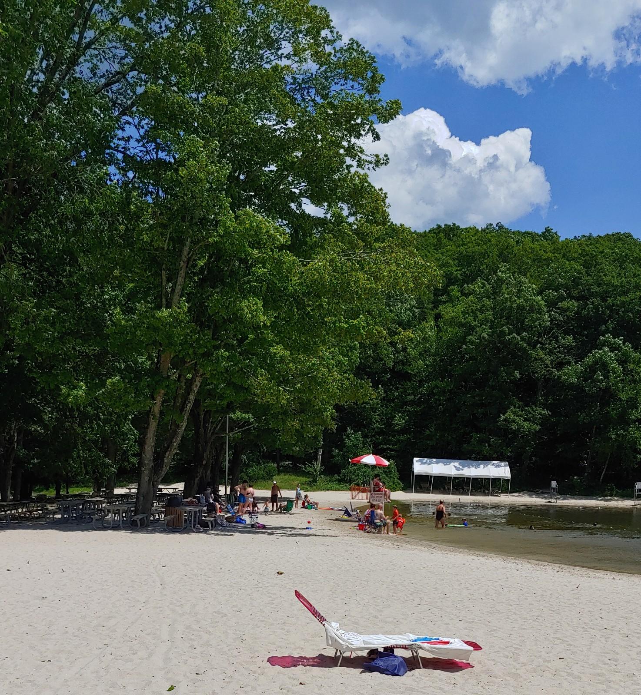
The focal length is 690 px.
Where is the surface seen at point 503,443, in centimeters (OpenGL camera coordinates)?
(1283, -674, -4856)

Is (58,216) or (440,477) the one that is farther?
(440,477)

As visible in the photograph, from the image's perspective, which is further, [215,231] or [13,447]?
[13,447]

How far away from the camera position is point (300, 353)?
19969 mm

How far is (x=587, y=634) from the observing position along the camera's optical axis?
873 centimetres

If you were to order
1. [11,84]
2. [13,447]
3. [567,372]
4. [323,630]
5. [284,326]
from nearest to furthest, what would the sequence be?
[323,630] → [11,84] → [284,326] → [13,447] → [567,372]

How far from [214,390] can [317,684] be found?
686 inches

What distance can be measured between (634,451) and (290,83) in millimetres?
35387

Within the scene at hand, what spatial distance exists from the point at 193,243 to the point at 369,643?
13094 millimetres

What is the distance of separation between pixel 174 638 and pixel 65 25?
49.8 feet

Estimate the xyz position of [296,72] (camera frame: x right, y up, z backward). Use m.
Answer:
(-0.74, 8.42, -21.22)

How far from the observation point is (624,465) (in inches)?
1810

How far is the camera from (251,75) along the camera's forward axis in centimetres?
1936

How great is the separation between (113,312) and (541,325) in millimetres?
39748

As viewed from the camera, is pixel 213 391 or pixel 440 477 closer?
pixel 213 391

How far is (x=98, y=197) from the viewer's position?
17688 millimetres

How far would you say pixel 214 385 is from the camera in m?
21.7

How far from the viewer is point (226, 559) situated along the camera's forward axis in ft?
42.7

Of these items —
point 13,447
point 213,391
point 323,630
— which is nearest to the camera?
point 323,630

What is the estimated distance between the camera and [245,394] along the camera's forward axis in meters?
20.4

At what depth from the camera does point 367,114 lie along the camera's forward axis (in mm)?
19938

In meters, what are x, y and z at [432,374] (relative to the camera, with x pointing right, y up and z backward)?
(9.17, -2.20, -57.03)

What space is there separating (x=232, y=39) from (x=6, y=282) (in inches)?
357
